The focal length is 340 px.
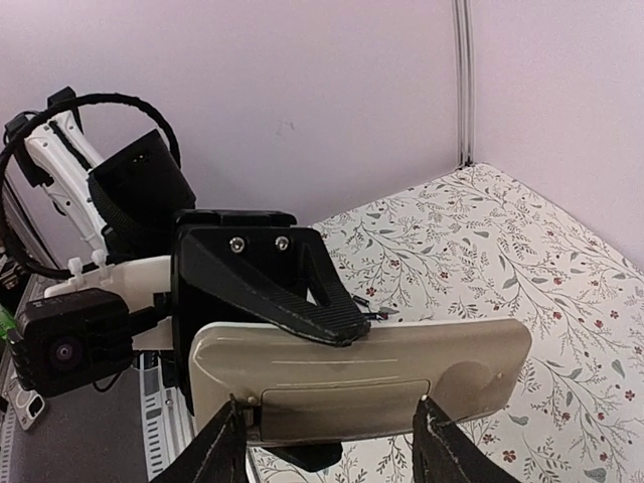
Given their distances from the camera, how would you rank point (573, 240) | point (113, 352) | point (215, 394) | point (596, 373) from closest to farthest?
point (215, 394)
point (113, 352)
point (596, 373)
point (573, 240)

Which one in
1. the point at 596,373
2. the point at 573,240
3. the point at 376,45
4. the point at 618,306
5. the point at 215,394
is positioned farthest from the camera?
the point at 376,45

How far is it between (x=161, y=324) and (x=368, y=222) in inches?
22.70

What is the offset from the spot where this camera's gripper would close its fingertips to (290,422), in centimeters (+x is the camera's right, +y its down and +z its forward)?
(-1.2, 0.4, 0.3)

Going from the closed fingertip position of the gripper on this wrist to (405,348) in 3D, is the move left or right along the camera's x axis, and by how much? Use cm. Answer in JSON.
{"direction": "right", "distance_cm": 2.4}

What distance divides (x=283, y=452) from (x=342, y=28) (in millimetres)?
678

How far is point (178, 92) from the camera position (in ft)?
1.760

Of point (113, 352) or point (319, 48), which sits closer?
point (113, 352)

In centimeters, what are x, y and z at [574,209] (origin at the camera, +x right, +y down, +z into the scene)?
(52.0, -6.2, 58.0)

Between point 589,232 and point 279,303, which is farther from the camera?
point 589,232

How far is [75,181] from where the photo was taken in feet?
0.873

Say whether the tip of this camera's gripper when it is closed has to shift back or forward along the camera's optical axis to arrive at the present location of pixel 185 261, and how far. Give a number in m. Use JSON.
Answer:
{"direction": "forward", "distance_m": 0.035}

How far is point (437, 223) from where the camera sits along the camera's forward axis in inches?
25.73

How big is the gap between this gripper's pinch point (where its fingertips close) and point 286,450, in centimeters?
2.7

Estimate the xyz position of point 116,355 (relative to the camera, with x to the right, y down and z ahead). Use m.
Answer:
(-0.088, 0.049, 0.122)

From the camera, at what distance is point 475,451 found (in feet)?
0.199

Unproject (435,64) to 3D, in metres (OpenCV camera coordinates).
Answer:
(0.256, -0.400, 0.689)

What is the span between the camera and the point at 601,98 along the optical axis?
423 mm

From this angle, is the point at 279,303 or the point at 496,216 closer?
the point at 279,303

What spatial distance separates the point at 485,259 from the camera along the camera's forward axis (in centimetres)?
55.4

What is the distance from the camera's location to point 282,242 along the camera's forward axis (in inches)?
5.82

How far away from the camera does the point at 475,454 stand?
0.195ft

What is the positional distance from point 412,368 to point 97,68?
2.092ft

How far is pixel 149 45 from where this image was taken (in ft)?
1.539

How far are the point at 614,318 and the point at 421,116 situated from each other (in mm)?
592

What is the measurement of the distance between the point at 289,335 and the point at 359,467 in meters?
0.340

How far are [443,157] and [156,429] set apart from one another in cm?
86.1
